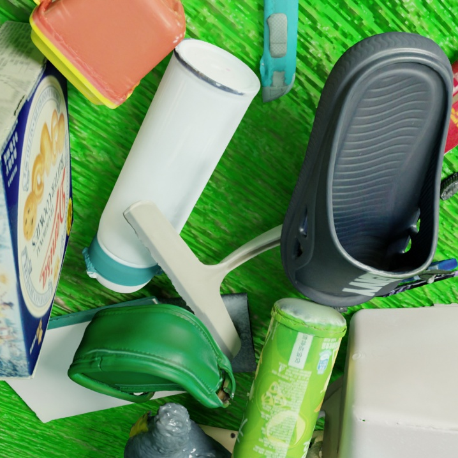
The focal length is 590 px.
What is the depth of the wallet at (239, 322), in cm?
62.5
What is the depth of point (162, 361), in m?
0.512
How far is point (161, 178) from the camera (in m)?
0.442
